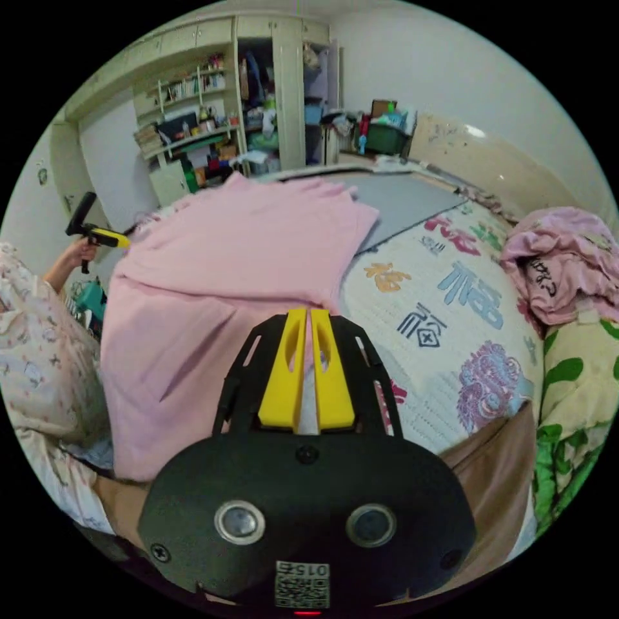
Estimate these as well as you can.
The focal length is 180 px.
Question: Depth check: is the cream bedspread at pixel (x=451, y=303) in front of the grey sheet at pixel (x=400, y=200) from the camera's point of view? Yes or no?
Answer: yes

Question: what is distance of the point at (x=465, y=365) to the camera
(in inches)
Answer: 9.4in

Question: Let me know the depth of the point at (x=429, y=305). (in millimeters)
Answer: 318mm

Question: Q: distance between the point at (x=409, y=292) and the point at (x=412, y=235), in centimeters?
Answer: 26.5cm

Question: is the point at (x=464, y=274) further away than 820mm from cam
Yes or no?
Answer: no

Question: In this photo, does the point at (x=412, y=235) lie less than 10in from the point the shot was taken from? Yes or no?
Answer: no

